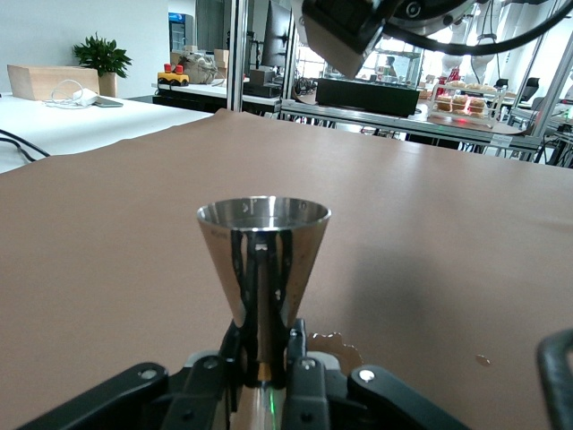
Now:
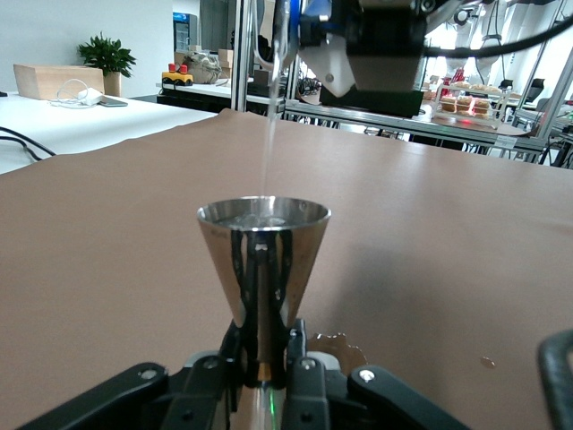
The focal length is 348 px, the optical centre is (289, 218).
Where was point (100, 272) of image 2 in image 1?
[95, 273]
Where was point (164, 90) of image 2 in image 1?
[159, 90]
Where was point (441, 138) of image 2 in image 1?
[437, 137]
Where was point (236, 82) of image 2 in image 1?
[232, 82]
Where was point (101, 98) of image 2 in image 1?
[96, 98]
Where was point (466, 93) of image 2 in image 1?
[462, 92]
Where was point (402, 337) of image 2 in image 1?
[399, 336]
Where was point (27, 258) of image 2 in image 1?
[20, 260]
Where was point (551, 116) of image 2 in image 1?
[545, 114]
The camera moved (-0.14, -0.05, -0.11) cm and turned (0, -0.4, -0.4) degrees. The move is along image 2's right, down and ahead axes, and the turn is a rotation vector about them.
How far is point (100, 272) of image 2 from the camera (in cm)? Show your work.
Match in image 1: (95, 273)
Lens distortion: small
Without the rotation = (95, 273) rotated by (0, 0.4, 0.4) degrees = (98, 271)
Disparity in x = 98 − 100 = -2 px, too small to triangulate
Estimated depth ≈ 31.5 cm
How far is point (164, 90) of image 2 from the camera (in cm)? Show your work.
Match in image 1: (159, 90)
Lens distortion: small
Without the rotation = (159, 90) rotated by (0, 0.4, 0.4) degrees = (163, 89)
Disparity in x = 163 − 164 = -1 px, too small to triangulate
Estimated depth ≈ 185.5 cm
